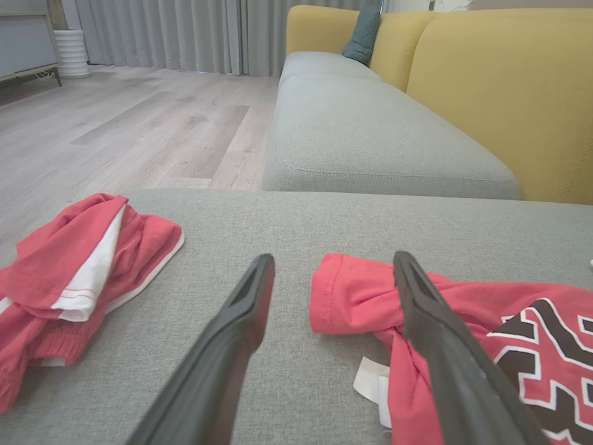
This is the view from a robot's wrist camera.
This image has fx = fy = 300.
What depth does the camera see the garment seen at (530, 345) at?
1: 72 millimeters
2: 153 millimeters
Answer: 2
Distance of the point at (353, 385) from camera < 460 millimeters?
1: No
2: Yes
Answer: 2
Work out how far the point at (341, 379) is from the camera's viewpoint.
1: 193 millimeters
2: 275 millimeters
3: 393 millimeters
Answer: 1
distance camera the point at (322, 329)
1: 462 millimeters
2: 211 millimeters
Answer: 2
